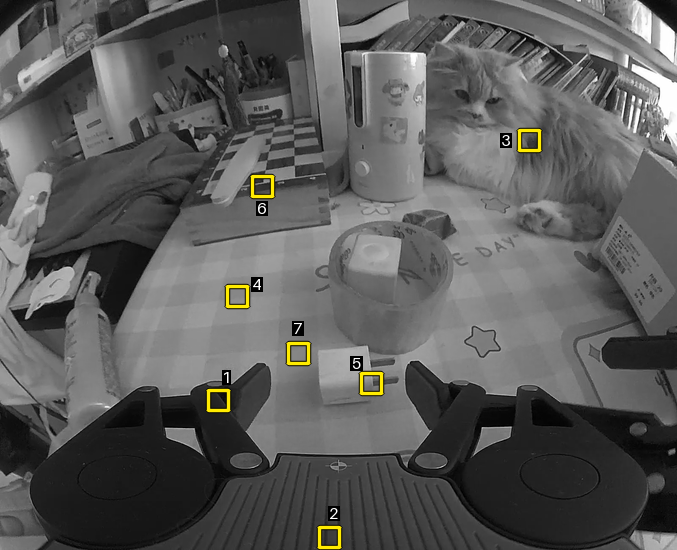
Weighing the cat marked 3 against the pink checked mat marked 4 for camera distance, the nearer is the pink checked mat.
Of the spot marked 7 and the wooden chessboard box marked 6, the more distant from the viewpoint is the wooden chessboard box marked 6.
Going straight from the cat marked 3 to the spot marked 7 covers 35.6 cm.
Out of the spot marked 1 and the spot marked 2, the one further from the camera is the spot marked 1.
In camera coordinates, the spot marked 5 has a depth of 16.2 cm.
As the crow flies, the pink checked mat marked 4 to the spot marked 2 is 22.2 cm.
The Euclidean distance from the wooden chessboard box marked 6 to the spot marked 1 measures 23.5 cm.
